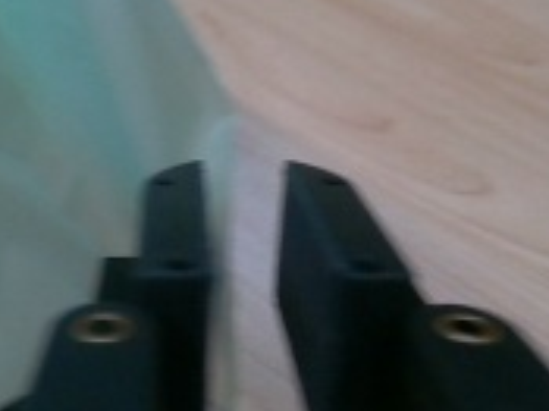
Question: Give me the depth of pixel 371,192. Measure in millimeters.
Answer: 249mm, roughly.

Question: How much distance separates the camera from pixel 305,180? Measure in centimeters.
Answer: Somewhere near 10.2cm.

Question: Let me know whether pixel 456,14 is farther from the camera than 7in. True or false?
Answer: True.

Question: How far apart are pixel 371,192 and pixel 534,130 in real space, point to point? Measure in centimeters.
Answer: About 6.6cm.

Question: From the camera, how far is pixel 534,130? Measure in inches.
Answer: It's about 10.4in away.

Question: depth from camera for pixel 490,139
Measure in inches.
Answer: Roughly 10.3in.

